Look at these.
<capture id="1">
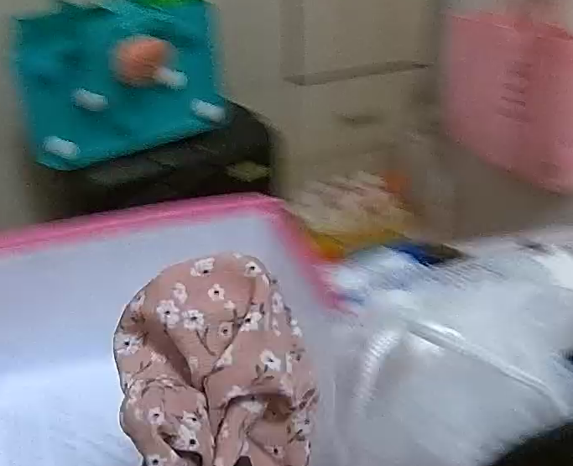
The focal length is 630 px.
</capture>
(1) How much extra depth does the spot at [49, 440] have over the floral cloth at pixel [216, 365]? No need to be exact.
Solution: roughly 19 cm
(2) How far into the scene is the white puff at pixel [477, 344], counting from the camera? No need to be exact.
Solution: roughly 15 cm
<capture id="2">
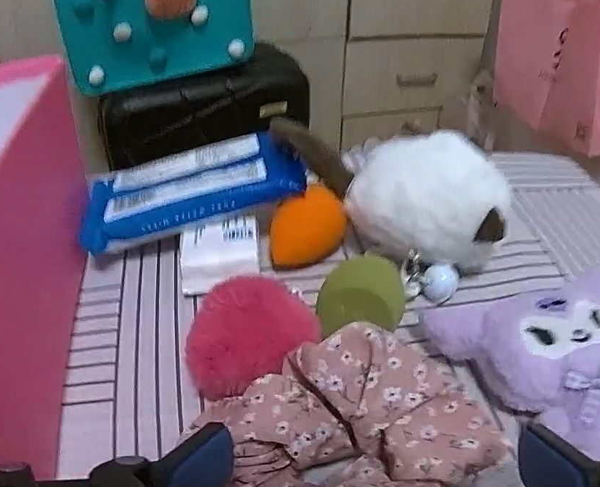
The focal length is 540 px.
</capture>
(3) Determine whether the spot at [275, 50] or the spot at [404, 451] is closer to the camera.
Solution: the spot at [404, 451]
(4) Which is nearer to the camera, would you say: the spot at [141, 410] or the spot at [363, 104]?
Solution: the spot at [141, 410]
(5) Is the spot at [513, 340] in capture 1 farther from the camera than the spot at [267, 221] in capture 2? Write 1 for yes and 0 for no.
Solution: 0
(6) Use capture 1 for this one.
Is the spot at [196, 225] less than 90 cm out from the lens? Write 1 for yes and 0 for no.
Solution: 1
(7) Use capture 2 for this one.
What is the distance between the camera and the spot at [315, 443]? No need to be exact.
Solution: roughly 17 cm
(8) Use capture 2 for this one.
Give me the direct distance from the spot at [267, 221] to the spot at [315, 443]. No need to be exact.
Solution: roughly 15 cm
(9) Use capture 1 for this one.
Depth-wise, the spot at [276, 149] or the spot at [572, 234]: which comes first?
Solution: the spot at [572, 234]
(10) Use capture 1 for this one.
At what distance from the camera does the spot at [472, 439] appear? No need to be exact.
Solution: roughly 14 cm
